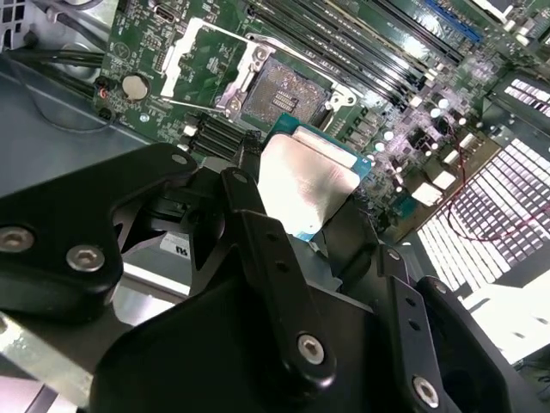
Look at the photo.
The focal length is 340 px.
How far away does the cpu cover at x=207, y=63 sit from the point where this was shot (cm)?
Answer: Roughly 27.2 centimetres from the viewpoint.
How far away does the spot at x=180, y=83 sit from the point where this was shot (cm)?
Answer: Roughly 28.1 centimetres from the viewpoint.
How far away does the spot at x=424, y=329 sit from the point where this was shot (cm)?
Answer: Roughly 8.3 centimetres from the viewpoint.
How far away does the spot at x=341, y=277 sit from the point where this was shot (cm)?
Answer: Roughly 13.1 centimetres from the viewpoint.
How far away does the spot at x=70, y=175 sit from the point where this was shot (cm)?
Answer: Roughly 7.7 centimetres from the viewpoint.
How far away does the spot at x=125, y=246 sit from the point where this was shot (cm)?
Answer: Roughly 9.4 centimetres from the viewpoint.
